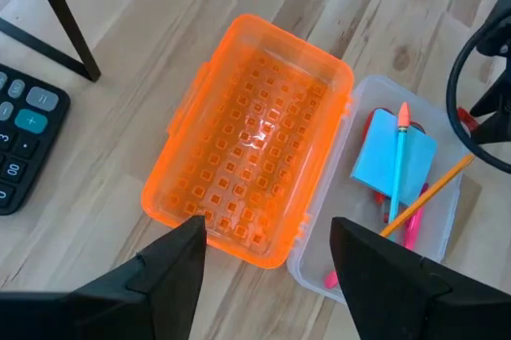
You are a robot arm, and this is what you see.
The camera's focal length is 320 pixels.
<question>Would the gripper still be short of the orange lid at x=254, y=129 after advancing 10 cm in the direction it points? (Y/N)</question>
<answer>Y</answer>
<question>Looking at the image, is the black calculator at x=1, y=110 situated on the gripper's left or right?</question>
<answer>left</answer>
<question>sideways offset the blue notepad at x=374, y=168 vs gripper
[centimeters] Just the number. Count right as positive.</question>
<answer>11.6</answer>
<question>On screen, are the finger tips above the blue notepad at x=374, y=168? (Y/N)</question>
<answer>N</answer>
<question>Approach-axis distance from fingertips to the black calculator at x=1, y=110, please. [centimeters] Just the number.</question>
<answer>16.8</answer>
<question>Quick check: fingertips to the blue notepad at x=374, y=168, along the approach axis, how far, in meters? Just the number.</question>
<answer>0.198</answer>
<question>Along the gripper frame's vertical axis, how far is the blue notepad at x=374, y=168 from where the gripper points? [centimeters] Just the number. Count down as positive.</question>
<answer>4.2</answer>
